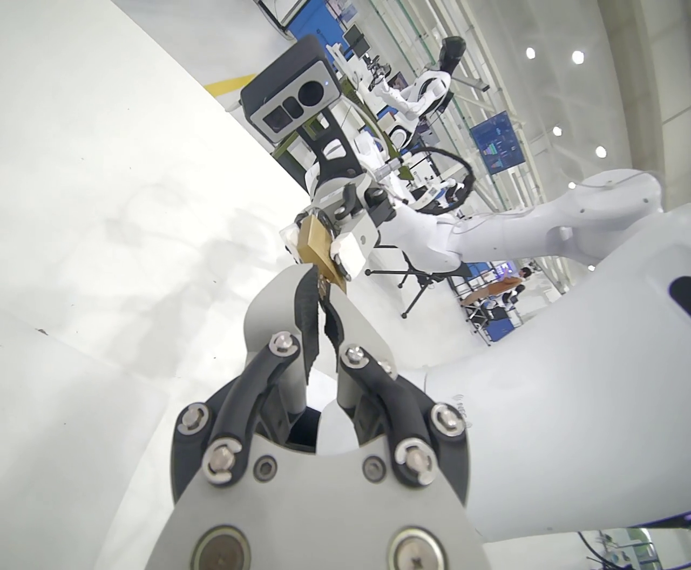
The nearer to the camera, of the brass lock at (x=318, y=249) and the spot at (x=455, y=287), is the brass lock at (x=318, y=249).
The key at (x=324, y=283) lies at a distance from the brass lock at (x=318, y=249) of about 2.2 cm.
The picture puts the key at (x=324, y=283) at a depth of 12.8 cm.
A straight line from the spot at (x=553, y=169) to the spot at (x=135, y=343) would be 647.7 cm long.
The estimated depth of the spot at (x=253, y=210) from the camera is 46.9 cm.
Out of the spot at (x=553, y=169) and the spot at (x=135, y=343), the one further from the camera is the spot at (x=553, y=169).
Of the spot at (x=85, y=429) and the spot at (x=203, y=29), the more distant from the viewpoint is the spot at (x=203, y=29).
